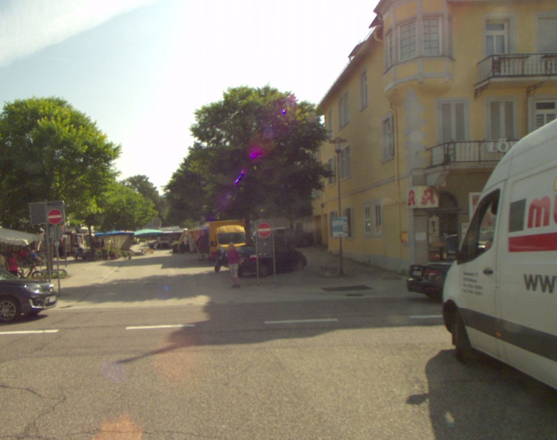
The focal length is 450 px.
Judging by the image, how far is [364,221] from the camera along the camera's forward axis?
24.9 meters

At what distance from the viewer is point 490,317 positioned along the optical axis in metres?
5.16

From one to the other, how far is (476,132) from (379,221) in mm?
5504

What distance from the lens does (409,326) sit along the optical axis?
9.11 metres

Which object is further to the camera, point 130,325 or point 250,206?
point 250,206

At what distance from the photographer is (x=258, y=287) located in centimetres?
1738

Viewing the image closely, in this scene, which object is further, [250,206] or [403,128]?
[250,206]

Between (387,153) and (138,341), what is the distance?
16194 mm

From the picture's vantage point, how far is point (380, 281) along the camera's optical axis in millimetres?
17632

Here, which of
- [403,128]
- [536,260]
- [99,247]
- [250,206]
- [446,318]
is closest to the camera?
[536,260]

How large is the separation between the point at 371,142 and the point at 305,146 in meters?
3.10

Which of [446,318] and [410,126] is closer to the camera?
[446,318]

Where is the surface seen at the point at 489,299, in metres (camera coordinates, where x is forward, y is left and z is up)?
(5.15, -2.10, -0.84)

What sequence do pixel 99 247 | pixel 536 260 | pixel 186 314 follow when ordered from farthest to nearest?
1. pixel 99 247
2. pixel 186 314
3. pixel 536 260

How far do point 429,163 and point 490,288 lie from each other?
47.2 ft

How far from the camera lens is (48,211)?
1910 cm

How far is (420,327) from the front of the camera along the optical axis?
8915 mm

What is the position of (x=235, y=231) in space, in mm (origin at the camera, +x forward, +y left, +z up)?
(28820, 3019, -757)

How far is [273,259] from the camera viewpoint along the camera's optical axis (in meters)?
17.9

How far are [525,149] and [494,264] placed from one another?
3.74ft

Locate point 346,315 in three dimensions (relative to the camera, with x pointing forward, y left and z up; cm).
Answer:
(1067, -143, -220)

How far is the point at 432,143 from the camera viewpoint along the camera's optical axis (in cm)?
1886

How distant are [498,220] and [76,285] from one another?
63.8 feet
